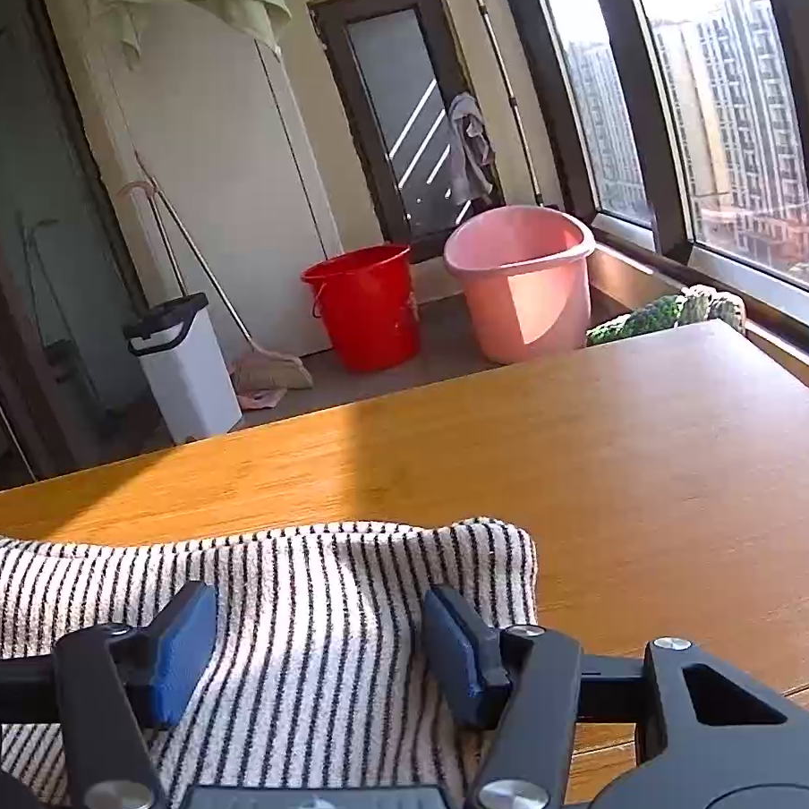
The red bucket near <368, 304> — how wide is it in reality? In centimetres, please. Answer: About 28.4 cm
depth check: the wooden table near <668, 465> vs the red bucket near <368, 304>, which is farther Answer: The red bucket
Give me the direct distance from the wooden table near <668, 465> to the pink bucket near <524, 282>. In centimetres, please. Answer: About 145.0 cm
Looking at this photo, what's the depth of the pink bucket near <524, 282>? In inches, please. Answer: About 62.4 in
